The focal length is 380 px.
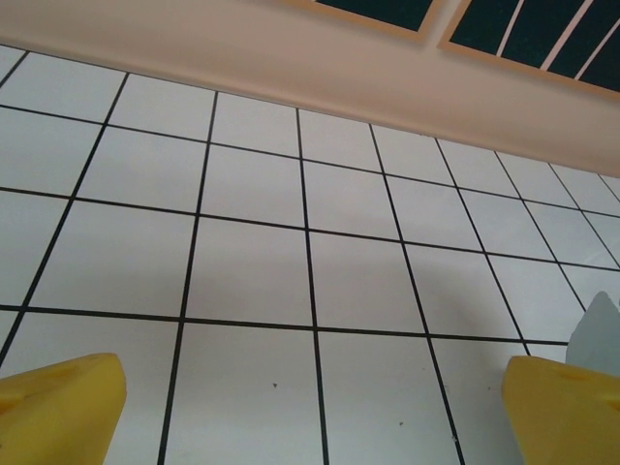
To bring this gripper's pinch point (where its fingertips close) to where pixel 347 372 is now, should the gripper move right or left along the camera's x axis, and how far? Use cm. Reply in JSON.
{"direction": "right", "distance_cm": 2.8}

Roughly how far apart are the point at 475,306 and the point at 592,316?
4.41 inches

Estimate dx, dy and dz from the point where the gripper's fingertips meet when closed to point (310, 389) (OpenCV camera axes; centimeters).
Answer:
(0.0, 7.4, 17.3)

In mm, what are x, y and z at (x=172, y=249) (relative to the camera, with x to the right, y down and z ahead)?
(-108, 12, 306)

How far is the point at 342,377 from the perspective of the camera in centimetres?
27.9

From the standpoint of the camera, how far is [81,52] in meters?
0.444

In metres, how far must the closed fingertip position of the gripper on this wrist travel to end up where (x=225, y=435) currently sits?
0.175

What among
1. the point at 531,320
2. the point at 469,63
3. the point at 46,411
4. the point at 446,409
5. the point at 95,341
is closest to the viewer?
the point at 46,411

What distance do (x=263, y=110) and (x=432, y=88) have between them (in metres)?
0.232

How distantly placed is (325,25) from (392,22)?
79 mm

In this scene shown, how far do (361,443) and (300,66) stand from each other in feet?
1.373

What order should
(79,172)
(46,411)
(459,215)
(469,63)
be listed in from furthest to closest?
(469,63) → (459,215) → (79,172) → (46,411)

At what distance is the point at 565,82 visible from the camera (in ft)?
1.702

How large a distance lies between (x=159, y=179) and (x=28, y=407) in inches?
12.08

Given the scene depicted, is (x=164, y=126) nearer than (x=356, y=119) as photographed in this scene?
Yes

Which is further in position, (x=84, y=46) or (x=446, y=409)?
(x=84, y=46)

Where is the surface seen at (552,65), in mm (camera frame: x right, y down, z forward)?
(321, -222, 498)

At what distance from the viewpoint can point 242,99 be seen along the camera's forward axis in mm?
462

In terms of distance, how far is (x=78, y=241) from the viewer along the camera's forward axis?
0.944 feet

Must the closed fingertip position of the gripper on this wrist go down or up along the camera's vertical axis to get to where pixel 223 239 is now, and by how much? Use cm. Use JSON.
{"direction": "up", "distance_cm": 3.0}

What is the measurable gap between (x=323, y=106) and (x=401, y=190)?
0.166 m

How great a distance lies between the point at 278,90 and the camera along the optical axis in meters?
0.499

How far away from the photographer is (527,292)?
39.1cm

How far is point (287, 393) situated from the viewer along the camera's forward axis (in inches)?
10.28

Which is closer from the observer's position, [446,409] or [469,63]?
[446,409]

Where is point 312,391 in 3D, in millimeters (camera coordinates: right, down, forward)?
(3, 109, 266)

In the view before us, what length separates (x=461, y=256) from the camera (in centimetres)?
39.7
